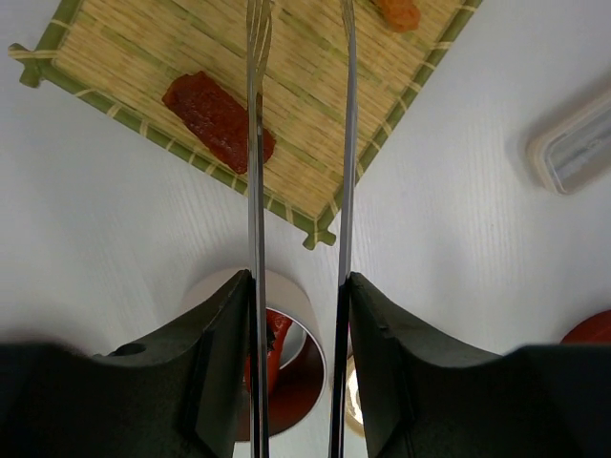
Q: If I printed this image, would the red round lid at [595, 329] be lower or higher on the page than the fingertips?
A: Lower
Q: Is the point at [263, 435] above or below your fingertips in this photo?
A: Below
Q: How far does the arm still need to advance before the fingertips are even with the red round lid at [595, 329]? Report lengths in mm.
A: 65 millimeters
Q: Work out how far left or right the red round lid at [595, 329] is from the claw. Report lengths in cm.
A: Right 25.6 centimeters
